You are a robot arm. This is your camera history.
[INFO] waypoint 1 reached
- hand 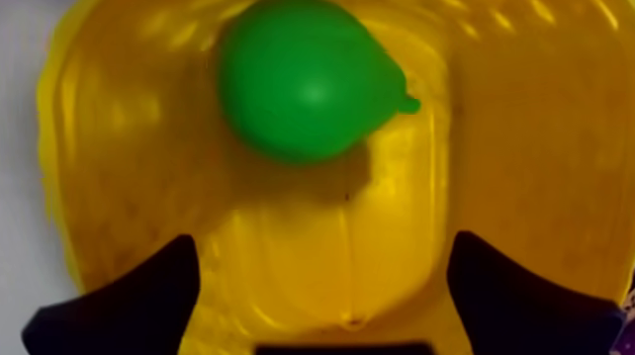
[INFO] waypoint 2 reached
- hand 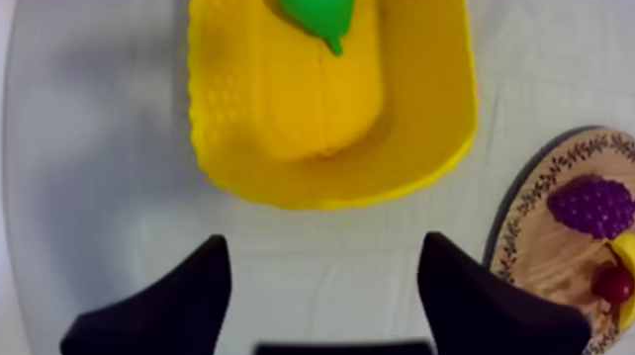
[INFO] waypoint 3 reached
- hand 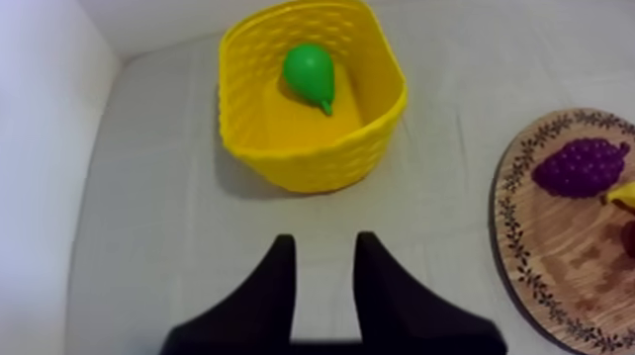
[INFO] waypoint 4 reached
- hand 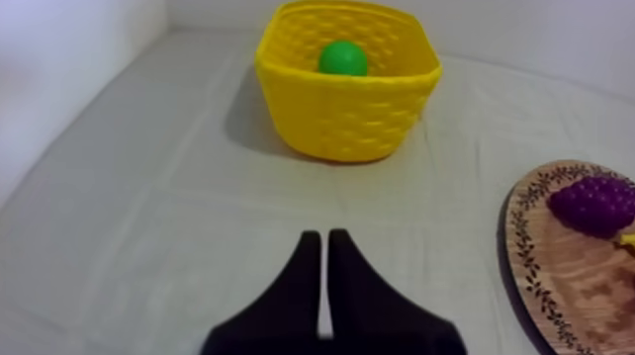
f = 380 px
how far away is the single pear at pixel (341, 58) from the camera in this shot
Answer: Approximately 480 millimeters.
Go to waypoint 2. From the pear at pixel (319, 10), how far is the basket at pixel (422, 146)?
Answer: Looks like 135 millimeters.
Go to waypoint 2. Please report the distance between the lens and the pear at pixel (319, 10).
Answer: Somewhere near 284 millimeters.
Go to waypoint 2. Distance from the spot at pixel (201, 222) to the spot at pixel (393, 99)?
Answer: Approximately 215 millimeters.
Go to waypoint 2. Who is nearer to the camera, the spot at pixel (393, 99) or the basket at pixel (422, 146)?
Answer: The basket at pixel (422, 146) is in front.
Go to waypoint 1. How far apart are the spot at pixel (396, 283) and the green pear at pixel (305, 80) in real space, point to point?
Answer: Looks like 148 millimeters.
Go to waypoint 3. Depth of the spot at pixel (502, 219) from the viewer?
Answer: I'd estimate 390 millimeters.
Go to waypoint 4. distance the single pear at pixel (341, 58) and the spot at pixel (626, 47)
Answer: Roughly 611 millimeters.
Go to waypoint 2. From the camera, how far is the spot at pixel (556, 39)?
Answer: Close to 367 millimeters.
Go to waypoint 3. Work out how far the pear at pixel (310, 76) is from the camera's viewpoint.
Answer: The pear at pixel (310, 76) sits about 469 millimeters away.
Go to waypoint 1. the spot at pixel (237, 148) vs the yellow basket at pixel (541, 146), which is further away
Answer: The spot at pixel (237, 148), by depth.
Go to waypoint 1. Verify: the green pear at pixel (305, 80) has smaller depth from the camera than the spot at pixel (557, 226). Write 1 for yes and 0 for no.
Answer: 1
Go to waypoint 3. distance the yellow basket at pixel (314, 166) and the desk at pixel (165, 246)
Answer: Best guess: 228 millimeters.
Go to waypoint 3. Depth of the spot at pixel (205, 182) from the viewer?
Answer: About 492 millimeters from the camera.
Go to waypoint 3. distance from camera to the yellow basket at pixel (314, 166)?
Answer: Estimated at 377 millimeters.
